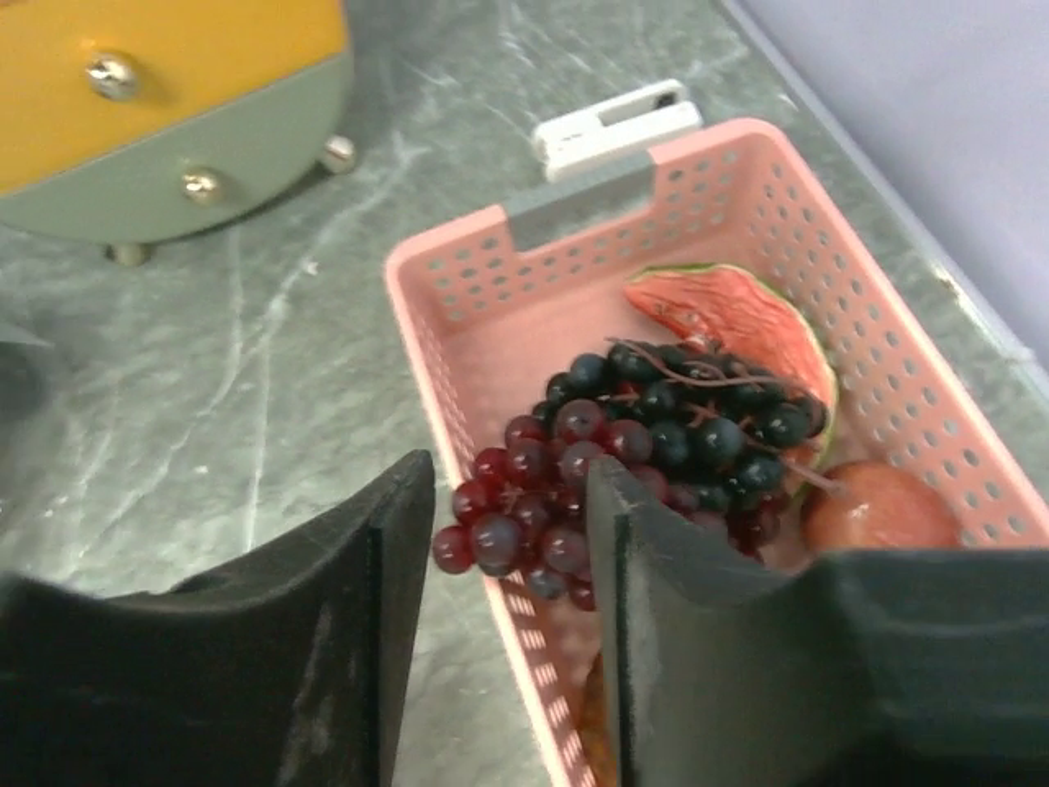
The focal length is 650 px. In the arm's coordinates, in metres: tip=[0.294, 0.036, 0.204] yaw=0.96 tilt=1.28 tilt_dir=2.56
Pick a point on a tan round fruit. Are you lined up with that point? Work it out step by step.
Tan round fruit: at (882, 509)
Going straight down, the gripper lands at: (576, 568)
Offset right in the picture: about 0.134 m
Offset up in the picture: about 0.016 m
Picture right, in the arm's axes = (cos(yaw), sin(yaw)) = (cos(0.96), sin(0.96)) = (0.574, 0.819)
Picture up, in the arm's axes = (-sin(yaw), cos(yaw)) = (-0.819, 0.574)
Move = offset right * picture right + offset up * picture up = 0.134 * (0.574, 0.819) + 0.016 * (-0.819, 0.574) = (0.064, 0.119) m
Target = tip + move = (0.294, 0.036) + (0.064, 0.119) = (0.358, 0.155) m
Distance to move = sqrt(0.064^2 + 0.119^2) = 0.135 m
Lined up (within 0.02 m)? 0.135 >= 0.02, so no
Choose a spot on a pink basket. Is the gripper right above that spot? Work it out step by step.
Pink basket: at (497, 295)
Going straight down, the gripper lands at: (576, 568)
Offset right in the picture: about -0.039 m
Offset up in the picture: about 0.143 m
Picture right, in the arm's axes = (cos(yaw), sin(yaw)) = (cos(0.96), sin(0.96)) = (0.574, 0.819)
Picture up, in the arm's axes = (-sin(yaw), cos(yaw)) = (-0.819, 0.574)
Move = offset right * picture right + offset up * picture up = -0.039 * (0.574, 0.819) + 0.143 * (-0.819, 0.574) = (-0.140, 0.050) m
Target = tip + move = (0.294, 0.036) + (-0.140, 0.050) = (0.154, 0.086) m
Distance to move = sqrt((-0.140)^2 + 0.050^2) = 0.149 m
Lined up (within 0.02 m)? 0.149 >= 0.02, so no
